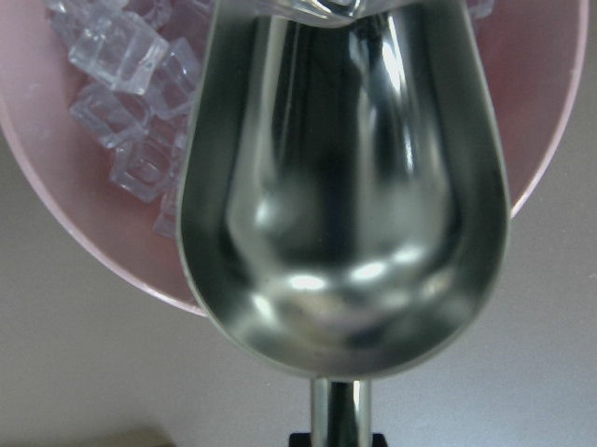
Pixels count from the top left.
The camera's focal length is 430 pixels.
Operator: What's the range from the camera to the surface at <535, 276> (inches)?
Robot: approx. 11 inches
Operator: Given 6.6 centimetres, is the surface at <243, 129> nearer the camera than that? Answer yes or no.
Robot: no
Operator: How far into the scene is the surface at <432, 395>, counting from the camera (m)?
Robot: approx. 0.31 metres
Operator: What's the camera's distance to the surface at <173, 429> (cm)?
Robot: approx. 30 centimetres
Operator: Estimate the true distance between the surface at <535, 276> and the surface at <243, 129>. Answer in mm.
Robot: approx. 236 millimetres
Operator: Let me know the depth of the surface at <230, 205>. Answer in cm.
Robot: approx. 15 centimetres
